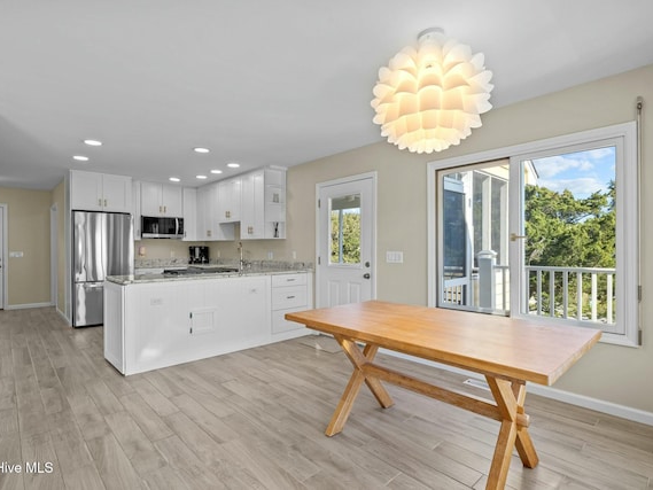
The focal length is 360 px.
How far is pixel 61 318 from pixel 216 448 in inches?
206

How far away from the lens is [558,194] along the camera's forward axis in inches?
114

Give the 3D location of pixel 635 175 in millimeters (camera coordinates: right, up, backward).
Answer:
(2082, 473, -2471)

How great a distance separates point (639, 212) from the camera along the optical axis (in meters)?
2.46

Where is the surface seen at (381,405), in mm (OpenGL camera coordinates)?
(400, -1175, -2618)

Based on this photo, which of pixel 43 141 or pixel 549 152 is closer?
pixel 549 152

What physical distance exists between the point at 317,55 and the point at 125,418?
2.74 meters

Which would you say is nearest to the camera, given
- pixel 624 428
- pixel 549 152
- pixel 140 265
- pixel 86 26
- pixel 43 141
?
pixel 86 26

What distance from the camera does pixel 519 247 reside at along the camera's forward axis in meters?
3.04

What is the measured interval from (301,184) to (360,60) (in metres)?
2.87

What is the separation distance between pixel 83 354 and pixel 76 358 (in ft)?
0.56

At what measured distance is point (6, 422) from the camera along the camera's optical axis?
2.34 metres

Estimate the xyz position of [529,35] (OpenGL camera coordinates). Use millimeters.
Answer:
(1143, 1185, -2045)

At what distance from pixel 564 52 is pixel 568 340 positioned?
1753mm

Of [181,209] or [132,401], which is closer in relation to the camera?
[132,401]

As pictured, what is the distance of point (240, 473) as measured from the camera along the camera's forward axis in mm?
1867

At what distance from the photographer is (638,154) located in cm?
246

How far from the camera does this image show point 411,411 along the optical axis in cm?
258

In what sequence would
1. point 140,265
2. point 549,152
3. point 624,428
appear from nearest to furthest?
point 624,428, point 549,152, point 140,265

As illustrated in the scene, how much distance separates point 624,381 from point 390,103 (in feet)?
8.23

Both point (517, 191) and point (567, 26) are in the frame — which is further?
point (517, 191)

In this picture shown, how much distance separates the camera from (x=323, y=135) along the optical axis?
3.79m

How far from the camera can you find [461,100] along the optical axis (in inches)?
64.2
